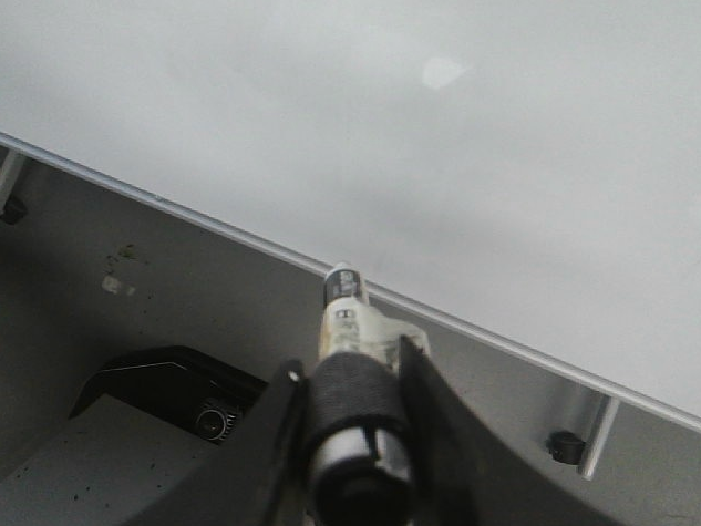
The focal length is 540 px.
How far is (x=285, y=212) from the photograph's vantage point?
1.310 feet

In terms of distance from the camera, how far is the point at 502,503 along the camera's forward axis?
0.213ft

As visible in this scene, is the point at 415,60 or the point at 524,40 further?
the point at 415,60

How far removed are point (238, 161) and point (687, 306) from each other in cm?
29.2

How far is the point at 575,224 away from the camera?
303 millimetres

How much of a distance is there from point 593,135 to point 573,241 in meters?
0.07

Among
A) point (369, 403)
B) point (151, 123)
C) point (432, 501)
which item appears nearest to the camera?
point (432, 501)

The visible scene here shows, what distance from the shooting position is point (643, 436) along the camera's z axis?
1024 millimetres

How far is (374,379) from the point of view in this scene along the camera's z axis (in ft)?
0.33

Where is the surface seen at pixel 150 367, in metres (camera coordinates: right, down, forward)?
(-0.364, 0.188, 0.997)

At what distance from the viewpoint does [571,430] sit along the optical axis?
3.403 feet

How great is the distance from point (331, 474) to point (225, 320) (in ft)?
3.50

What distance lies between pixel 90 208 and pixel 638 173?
1120mm

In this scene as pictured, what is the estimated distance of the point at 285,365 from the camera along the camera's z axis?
107 mm

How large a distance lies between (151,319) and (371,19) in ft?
3.23

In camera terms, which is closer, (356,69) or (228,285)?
(356,69)

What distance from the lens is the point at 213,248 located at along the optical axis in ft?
3.69

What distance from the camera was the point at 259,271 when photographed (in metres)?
1.11

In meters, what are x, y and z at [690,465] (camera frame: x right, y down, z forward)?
(0.620, 0.369, 1.013)

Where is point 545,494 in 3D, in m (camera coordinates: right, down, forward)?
(0.024, 0.029, 0.069)

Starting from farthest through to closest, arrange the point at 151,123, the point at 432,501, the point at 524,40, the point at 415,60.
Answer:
the point at 151,123 > the point at 415,60 > the point at 524,40 > the point at 432,501

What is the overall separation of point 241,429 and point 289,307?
1023mm

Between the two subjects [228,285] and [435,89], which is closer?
[435,89]
